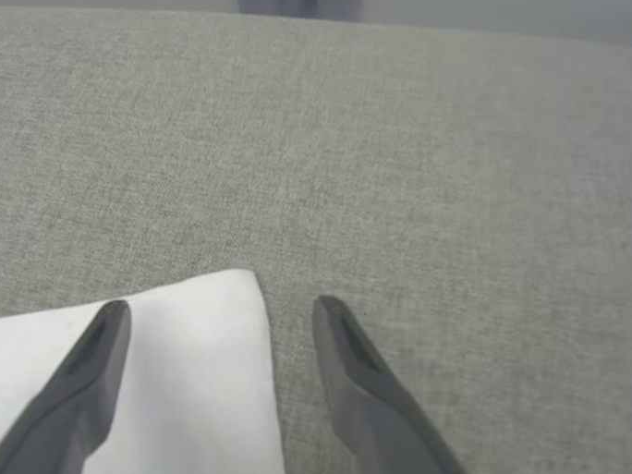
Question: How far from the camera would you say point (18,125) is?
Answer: 5.7 inches

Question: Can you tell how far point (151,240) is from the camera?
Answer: 4.8 inches

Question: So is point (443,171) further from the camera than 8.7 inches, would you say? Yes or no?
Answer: No

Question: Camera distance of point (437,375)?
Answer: 4.2 inches

